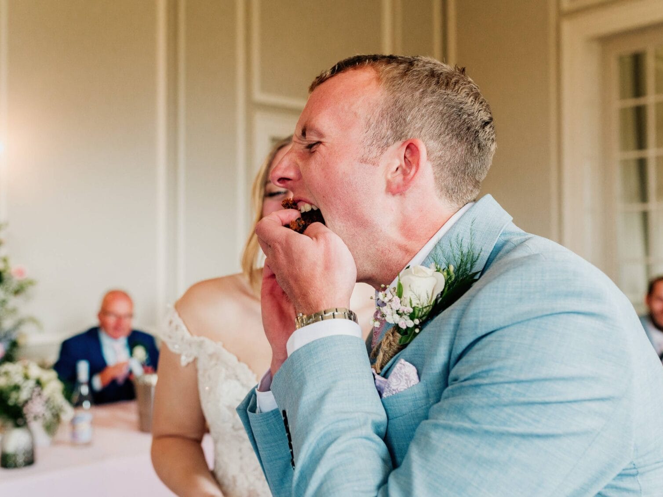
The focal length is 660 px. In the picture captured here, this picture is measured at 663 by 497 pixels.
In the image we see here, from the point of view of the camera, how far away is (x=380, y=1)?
20.5ft

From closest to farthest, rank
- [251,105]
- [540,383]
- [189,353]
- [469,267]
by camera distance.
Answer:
[540,383]
[469,267]
[189,353]
[251,105]

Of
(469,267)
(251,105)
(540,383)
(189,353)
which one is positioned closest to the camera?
(540,383)

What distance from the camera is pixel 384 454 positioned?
0.87m

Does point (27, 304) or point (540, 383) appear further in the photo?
point (27, 304)

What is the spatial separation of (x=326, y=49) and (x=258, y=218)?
4.22 meters

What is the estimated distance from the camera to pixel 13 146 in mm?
4520

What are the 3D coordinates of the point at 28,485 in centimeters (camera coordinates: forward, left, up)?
(230, 106, -83)

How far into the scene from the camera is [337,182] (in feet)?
3.64

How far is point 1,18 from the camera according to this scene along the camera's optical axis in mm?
4426

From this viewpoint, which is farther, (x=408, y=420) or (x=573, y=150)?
(x=573, y=150)

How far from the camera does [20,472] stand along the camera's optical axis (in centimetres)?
235

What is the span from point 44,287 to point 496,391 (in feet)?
14.5

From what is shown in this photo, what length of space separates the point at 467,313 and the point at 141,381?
2.17 m

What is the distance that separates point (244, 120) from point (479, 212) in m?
4.53

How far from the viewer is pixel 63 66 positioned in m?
4.67

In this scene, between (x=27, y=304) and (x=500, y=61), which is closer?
(x=27, y=304)

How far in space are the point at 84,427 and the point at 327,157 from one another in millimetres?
2074

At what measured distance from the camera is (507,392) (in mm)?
780

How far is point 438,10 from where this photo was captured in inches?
258

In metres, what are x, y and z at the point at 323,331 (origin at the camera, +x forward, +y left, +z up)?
(0.93, 0.01, -0.12)

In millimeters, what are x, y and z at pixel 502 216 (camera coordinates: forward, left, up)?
(1081, -279, 52)

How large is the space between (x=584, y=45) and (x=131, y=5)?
3636 millimetres
